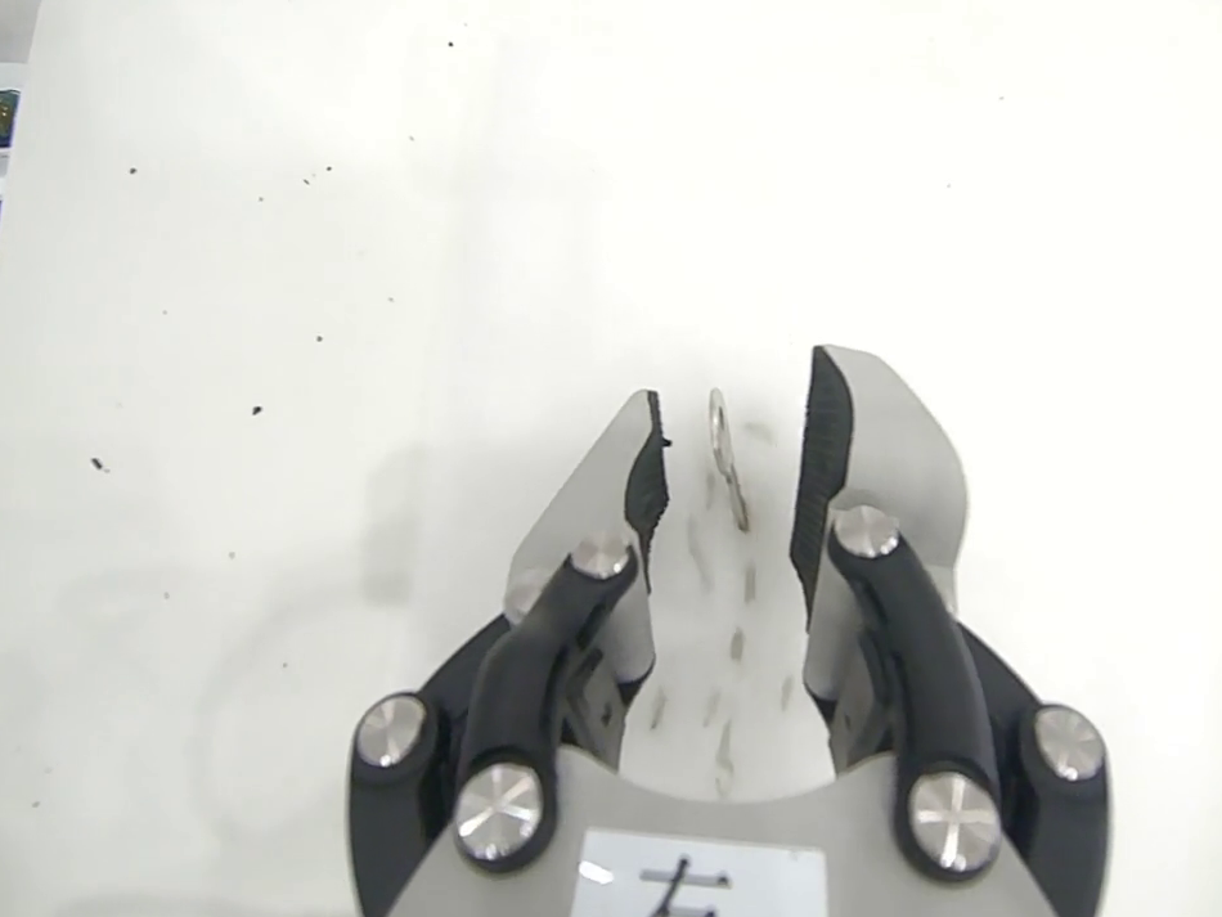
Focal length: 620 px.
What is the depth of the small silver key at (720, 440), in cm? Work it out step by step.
Actual size ~ 3.4 cm
Edges: (710, 391), (741, 531)
Size in pixels = sqrt((741 - 710)**2 + (531 - 391)**2) = 143 px
Distance from the camera = focal length * actual size / size in pixels = 620 * 3.4 / 143 = 14.7 cm
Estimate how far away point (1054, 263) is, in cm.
16.2
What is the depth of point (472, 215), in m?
0.154
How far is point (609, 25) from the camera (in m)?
0.164
